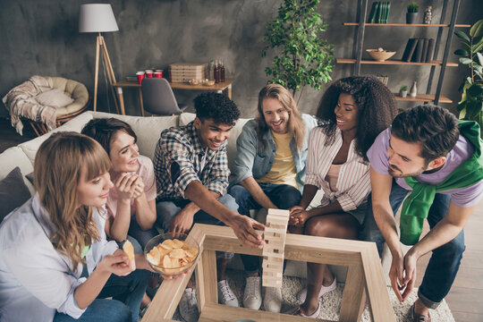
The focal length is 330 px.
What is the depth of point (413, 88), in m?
3.56
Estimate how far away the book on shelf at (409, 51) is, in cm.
340.6
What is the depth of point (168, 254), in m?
1.02
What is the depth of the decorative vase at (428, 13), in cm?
334.3
